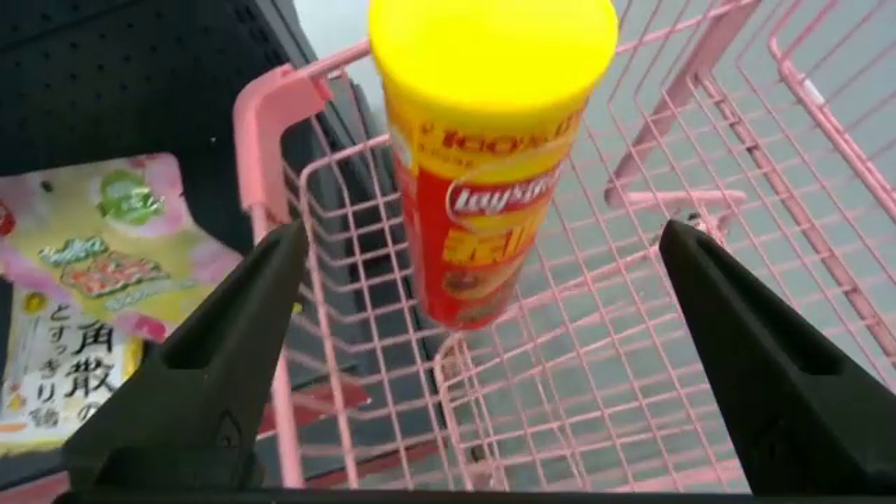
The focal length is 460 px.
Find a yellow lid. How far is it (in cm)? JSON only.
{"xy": [480, 56], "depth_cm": 12.0}
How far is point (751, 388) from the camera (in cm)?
8.6
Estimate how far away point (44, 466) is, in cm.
40.5
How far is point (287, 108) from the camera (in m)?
0.255
